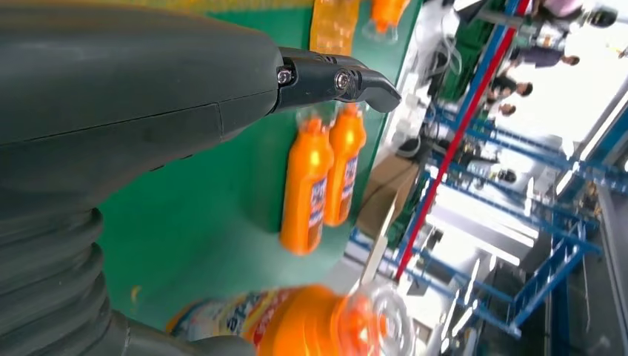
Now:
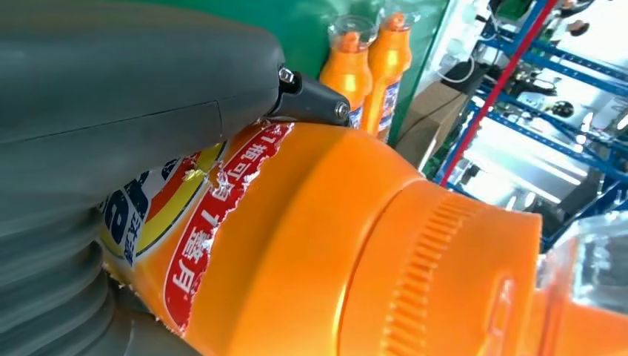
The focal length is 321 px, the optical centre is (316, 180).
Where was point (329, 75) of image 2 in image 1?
[297, 152]
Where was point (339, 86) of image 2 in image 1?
[306, 160]
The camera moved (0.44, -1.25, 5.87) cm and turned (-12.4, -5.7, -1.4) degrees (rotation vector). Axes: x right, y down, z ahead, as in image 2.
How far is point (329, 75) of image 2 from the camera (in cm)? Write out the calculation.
In image 1: (297, 152)
Lens distortion: small
With the camera's turn undone = (297, 152) rotated by (12.4, 5.7, 1.4) degrees = (331, 79)
Parallax in y = 79 − 75 = 4 px, too small to triangulate
Estimated depth ≈ 43.5 cm
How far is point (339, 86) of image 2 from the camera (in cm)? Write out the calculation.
In image 1: (306, 160)
Lens distortion: small
With the camera's turn undone = (306, 160) rotated by (12.4, 5.7, 1.4) degrees = (340, 88)
Parallax in y = 88 − 86 = 2 px, too small to triangulate
Estimated depth ≈ 43.6 cm
